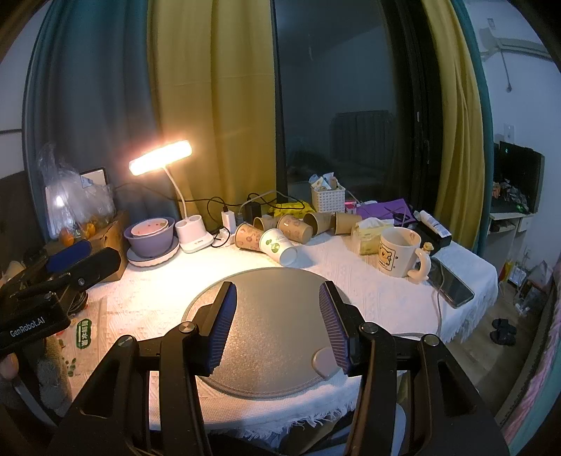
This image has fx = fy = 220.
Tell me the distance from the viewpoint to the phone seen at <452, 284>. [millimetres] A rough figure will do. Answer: 347 millimetres
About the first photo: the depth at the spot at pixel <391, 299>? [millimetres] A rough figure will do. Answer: 369 millimetres
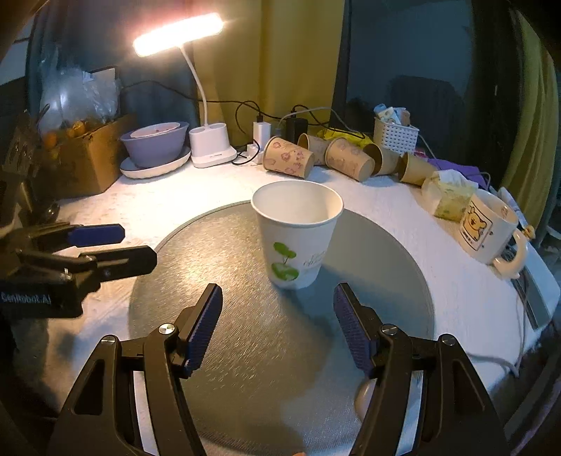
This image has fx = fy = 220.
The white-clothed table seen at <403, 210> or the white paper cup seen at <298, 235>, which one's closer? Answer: The white paper cup
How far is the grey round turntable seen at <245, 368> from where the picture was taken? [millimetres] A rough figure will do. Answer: 135 millimetres
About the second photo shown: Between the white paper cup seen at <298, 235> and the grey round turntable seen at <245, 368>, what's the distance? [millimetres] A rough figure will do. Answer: 107 millimetres
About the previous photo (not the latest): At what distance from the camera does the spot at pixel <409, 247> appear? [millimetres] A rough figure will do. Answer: 387 millimetres
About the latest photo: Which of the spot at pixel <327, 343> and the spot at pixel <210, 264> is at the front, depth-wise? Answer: The spot at pixel <327, 343>
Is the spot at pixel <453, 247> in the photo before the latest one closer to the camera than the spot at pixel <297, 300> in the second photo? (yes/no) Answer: No
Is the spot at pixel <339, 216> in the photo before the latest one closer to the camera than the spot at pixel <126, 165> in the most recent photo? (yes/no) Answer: No
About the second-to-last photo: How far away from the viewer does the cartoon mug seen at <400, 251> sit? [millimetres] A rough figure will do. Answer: 398 millimetres
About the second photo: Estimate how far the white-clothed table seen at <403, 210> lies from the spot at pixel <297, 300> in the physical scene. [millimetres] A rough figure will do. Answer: 256 millimetres
